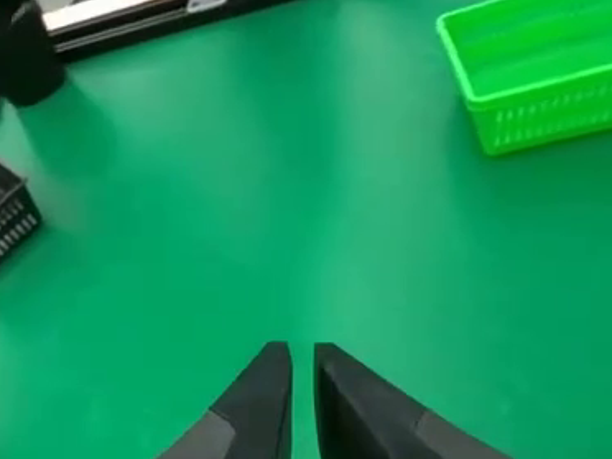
Measured left/right from the fingertips, the bright green basket near (586, 53) sits 25.4 centimeters to the right.
Measured in the wrist cam image, the bright green basket near (586, 53)'s vertical distance from the end effector's aim line is 7.9 centimeters up.
Measured along the approach axis, the fingertips are short of the bright green basket near (586, 53) by 36.0 centimeters.
